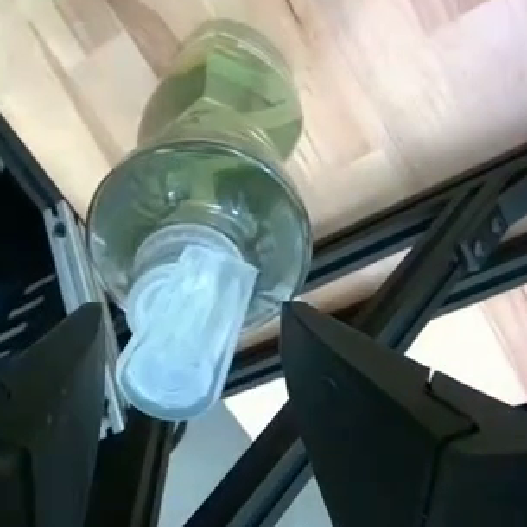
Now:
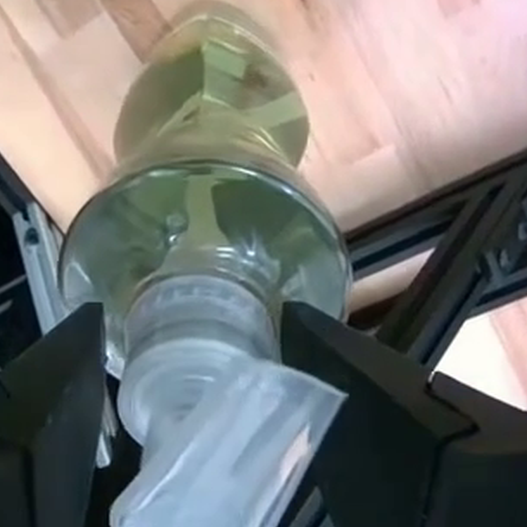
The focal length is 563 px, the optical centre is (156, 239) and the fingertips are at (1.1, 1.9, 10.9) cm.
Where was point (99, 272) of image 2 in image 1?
[112, 233]
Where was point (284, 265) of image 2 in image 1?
[260, 226]
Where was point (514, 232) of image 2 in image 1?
[488, 225]
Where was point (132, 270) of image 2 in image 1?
[138, 224]
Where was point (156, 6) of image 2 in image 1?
[170, 28]
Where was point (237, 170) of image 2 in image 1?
[227, 150]
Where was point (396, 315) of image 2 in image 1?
[375, 299]
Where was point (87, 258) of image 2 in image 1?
[104, 224]
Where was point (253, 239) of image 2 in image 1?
[239, 201]
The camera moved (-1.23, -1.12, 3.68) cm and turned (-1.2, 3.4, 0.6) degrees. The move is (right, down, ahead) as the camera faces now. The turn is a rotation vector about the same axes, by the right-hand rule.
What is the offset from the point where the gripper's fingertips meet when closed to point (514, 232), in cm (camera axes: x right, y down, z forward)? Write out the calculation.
Same point in image 1: (488, 225)
Lens distortion: small
With the camera's turn undone = (488, 225) rotated by (1.2, -3.4, -0.6) degrees = (444, 211)
Parallax in x = 444 - 514 = -70 px
Pixels from centre = 444 - 156 = 288 px
Depth = (focal length · move right - pixels from centre · move ahead) / parallax = (563 · (-1.23) - 288 · 3.68) / (-70) = (-692.49 - 1059.84) / (-70) = -1752.33 / (-70) = 25.0 cm
Right of the camera ≈ 16.1 cm
Down from the camera ≈ -0.3 cm
From the fingertips = (right, down, depth) - fingertips = (16.1, -0.3, 25.0) - (1.1, 1.9, 10.9) = (15.0, -2.2, 14.1) cm
Would closing now pinch that exact spot? no
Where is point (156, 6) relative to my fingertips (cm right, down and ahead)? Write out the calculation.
Same point in image 1: (170, 28)
Lens distortion: small
With the camera's turn undone = (170, 28) rotated by (1.2, -3.4, -0.6) degrees = (134, 14)
Parallax in x = 134 - 156 = -22 px
Pixels from centre = 134 - 156 = -22 px
Depth = (focal length · move right - pixels from centre · move ahead) / parallax = (563 · (-1.23) - (-22) · 3.68) / (-22) = (-692.49 - (-80.96)) / (-22) = -611.53 / (-22) = 27.8 cm
Right of the camera = (x - centre x) · depth / focal length = (156 - 156) · 27.8 / 563 = 0.0 cm
Down from the camera = (y - centre y) · depth / focal length = (6 - 239) · 27.8 / 563 = -11.5 cm
From the fingertips = (right, down, depth) - fingertips = (0.0, -11.5, 27.8) - (1.1, 1.9, 10.9) = (-1.1, -13.4, 16.9) cm
Would closing now pinch that exact spot? no
